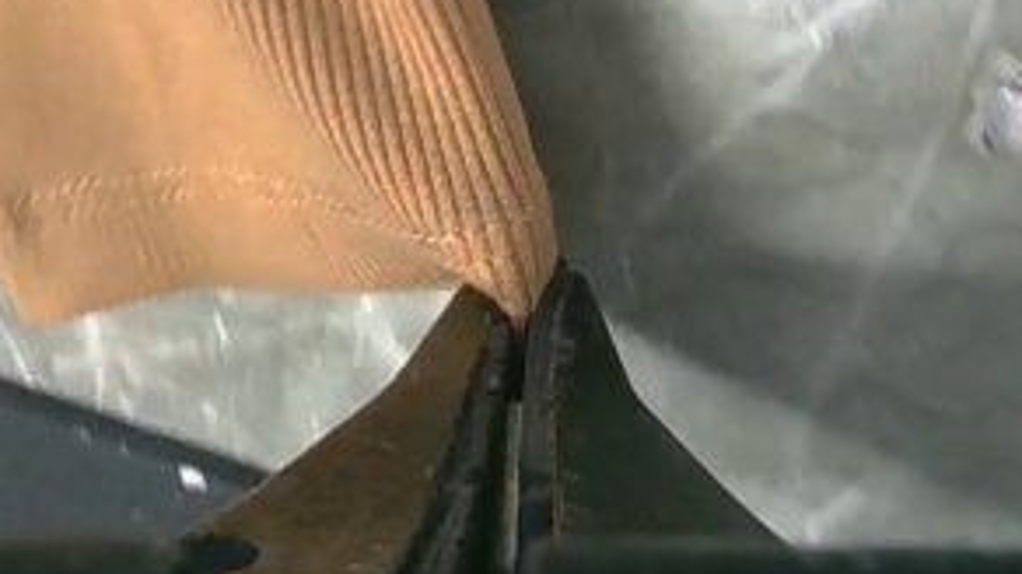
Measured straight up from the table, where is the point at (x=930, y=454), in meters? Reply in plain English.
The point at (x=930, y=454) is 0.000 metres above the table.
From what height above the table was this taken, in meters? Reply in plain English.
The camera is 0.111 metres above the table.
